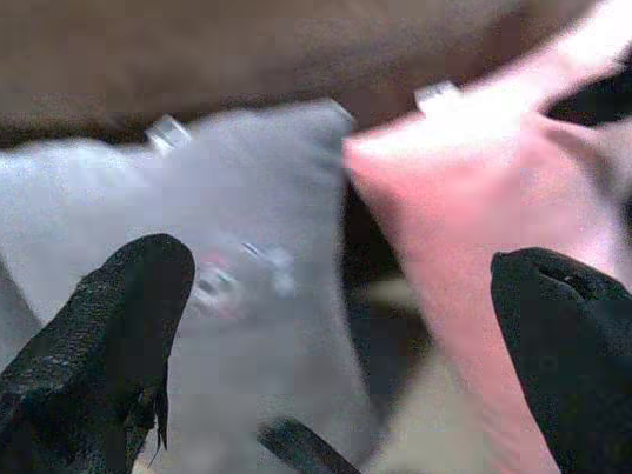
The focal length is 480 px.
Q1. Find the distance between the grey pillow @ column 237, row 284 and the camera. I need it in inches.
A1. 11.2 in

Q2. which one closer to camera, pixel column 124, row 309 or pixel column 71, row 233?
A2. Pixel column 124, row 309

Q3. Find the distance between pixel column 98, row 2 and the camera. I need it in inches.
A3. 12.5 in

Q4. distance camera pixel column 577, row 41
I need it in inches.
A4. 14.3 in

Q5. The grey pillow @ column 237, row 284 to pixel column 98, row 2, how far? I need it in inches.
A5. 8.5 in

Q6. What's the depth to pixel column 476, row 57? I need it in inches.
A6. 13.5 in

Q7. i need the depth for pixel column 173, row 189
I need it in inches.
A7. 10.8 in

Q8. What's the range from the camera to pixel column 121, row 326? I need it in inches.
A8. 2.7 in

